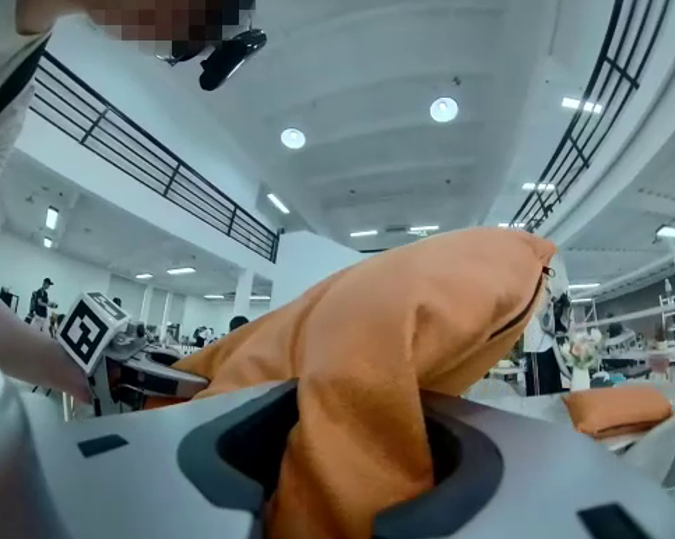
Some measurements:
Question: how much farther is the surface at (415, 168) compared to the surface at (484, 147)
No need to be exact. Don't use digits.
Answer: one hundred forty-two centimetres

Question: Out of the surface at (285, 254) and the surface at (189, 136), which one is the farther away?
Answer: the surface at (285, 254)

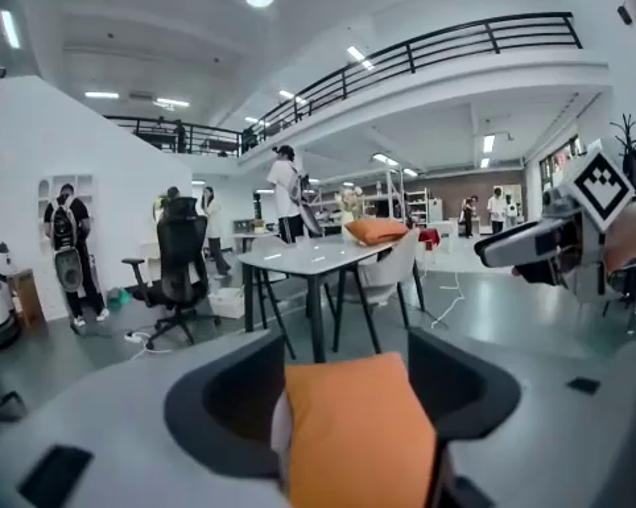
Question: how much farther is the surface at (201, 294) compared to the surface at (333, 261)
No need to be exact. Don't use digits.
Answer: eighty-five centimetres

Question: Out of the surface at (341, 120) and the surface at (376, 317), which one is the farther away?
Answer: the surface at (341, 120)

